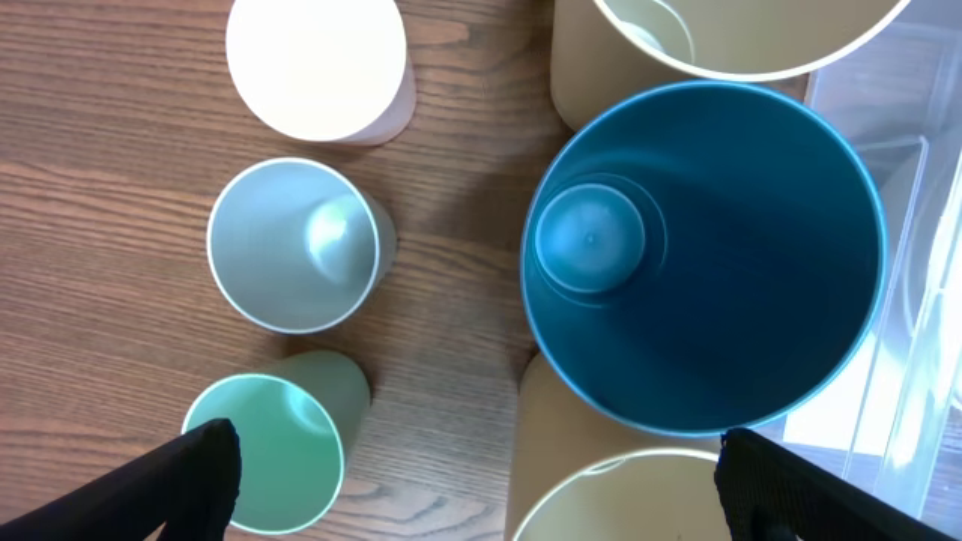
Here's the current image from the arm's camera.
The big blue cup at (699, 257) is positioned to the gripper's right.
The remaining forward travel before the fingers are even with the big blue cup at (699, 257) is 129 millimeters.
